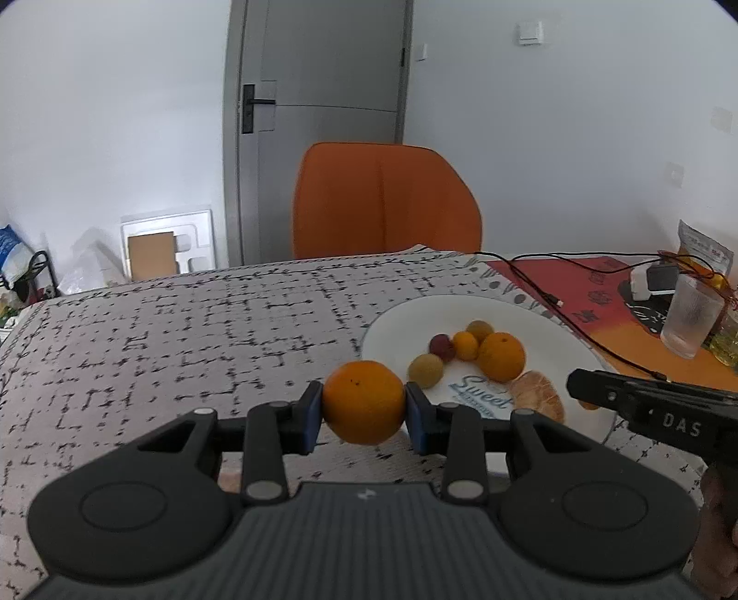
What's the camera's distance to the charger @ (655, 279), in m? The depth of the charger @ (655, 279) is 0.444 meters.
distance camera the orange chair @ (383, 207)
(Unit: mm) The orange chair @ (383, 207) sits 777 millimeters from the camera.
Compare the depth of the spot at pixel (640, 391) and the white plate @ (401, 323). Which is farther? Of the spot at pixel (640, 391) and the white plate @ (401, 323), the one farther from the camera is the white plate @ (401, 323).
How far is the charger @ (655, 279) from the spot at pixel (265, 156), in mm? Taking depth into account, the charger @ (655, 279) and the spot at pixel (265, 156) are 1515 millimeters apart.
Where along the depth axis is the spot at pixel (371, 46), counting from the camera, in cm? The z-distance from the camera to the spot at pixel (371, 46) is 131.0 centimeters.
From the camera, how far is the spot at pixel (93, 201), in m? The estimated depth of the spot at pixel (93, 201) from the camera is 1.178 meters.
